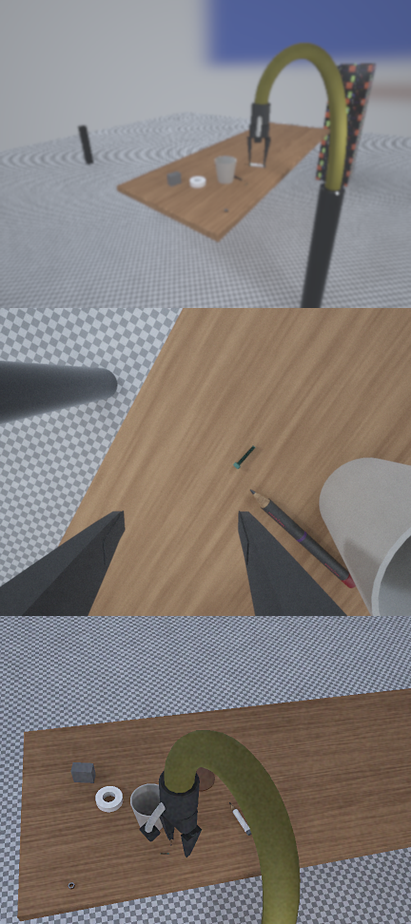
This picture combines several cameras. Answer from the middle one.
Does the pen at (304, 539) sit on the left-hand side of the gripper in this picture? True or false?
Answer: False
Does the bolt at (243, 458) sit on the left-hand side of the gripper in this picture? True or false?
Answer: False
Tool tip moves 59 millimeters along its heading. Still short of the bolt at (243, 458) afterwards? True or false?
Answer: True
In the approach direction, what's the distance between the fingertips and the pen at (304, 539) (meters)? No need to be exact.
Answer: 0.07 meters
